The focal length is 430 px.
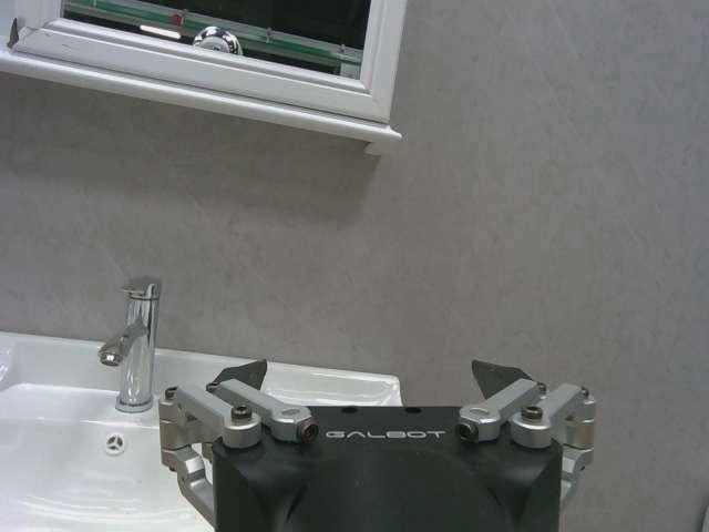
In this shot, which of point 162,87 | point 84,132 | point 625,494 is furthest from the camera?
point 625,494

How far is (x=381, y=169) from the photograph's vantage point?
28.29 inches

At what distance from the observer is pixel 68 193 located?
0.65 metres

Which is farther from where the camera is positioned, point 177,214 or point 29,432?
point 177,214

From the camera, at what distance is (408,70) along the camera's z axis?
0.71m

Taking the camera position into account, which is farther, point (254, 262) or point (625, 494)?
point (625, 494)

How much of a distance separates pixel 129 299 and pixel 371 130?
16.12 inches

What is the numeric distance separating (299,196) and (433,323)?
31.5 centimetres

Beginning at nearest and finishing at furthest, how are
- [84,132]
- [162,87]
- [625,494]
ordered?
[162,87] < [84,132] < [625,494]

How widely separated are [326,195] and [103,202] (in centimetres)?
34.4

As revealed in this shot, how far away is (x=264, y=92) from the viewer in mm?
575

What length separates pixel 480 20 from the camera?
717mm

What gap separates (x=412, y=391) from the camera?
764 millimetres

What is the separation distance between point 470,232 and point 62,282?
0.66 m

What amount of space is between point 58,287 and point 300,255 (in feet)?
1.24

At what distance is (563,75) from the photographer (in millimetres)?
747

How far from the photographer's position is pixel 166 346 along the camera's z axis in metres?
0.70

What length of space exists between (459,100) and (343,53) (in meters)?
0.22

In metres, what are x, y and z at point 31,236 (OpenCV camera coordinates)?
(-0.484, -0.050, 0.653)

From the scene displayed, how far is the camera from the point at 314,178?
2.311 ft

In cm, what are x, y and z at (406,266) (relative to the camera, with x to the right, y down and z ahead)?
(9.6, -0.5, 74.0)

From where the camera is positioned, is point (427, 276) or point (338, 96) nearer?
point (338, 96)

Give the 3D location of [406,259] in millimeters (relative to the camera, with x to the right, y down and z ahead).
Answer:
(96, -16, 739)
